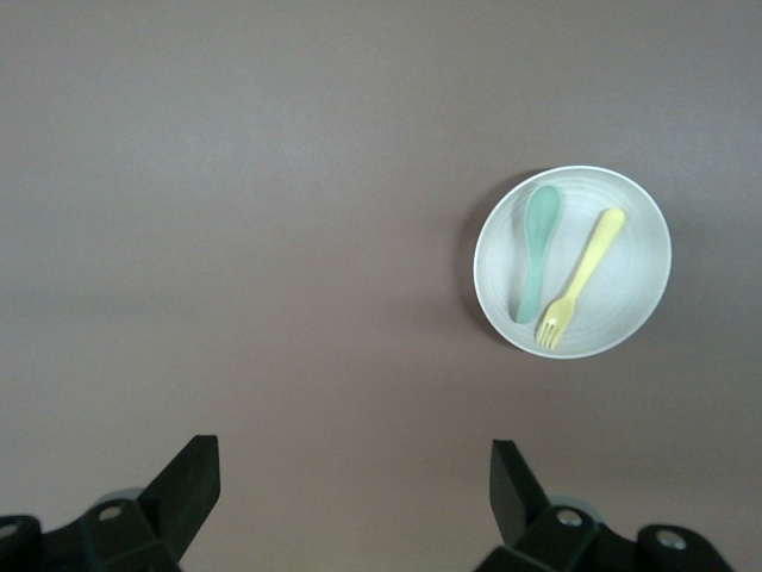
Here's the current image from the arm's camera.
Operator: Measured only along the gripper's pointing direction, how far away from the fingertips is the spoon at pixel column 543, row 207, in mm? Number only.
Robot: 315
Operator: Is the gripper going to be short of the fork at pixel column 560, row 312 even after moving 200 millimeters in the direction it points? (yes/no)
Robot: Yes
Operator: In the image from the wrist camera, what shift lines the gripper up on the spoon, in mm?
Robot: right 171, then up 119
Operator: What lateral offset do the fingertips have to make up to be aligned with the plate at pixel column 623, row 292, in mm?
Robot: right 267
Operator: how much to move the arm left or right and up or down so it lines up with the fork
Report lengths in mm.
Robot: right 199, then up 10
Operator: Give the up/down error between the gripper's forward axis and the plate, measured in the wrist camera view. Report lengths in mm.
Robot: up 31
